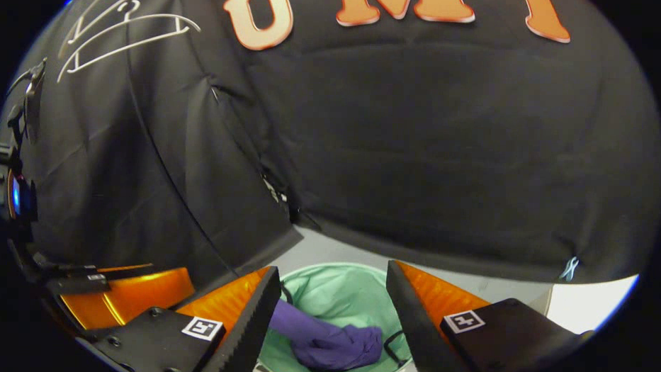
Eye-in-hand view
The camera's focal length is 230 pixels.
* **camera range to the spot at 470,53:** 15.5 in.
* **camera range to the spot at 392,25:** 17.0 in.
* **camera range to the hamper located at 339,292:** 17.3 in.
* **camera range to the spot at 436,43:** 16.5 in.
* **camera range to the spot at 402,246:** 34.8 in.
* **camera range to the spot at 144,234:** 27.8 in.
